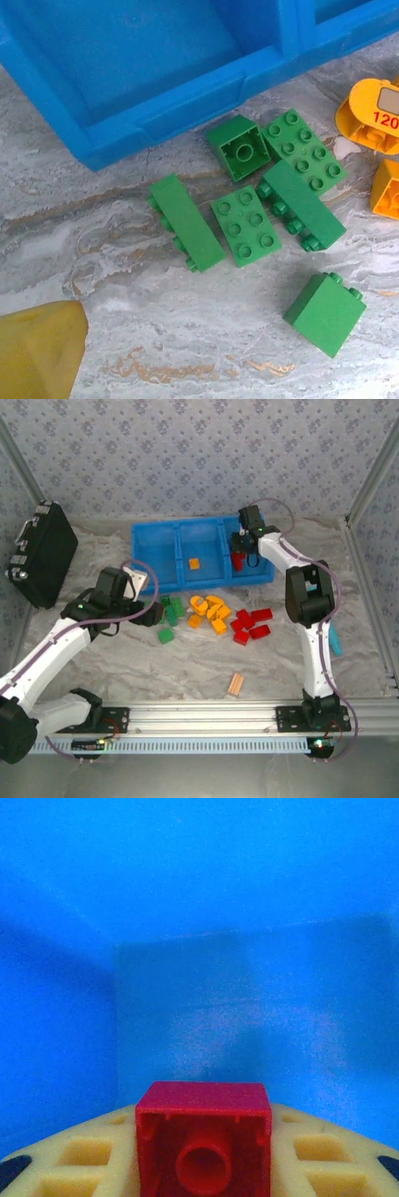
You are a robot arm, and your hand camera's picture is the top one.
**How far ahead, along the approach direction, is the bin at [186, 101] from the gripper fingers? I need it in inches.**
Something like 5.6 inches.

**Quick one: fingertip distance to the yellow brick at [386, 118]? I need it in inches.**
About 7.8 inches straight-line.

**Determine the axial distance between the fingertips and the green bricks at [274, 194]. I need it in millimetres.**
Looks like 138 millimetres.

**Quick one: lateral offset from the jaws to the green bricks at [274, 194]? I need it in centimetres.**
Looks like 1.2 centimetres right.

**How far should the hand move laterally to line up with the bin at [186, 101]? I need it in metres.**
0.043 metres left, roughly.

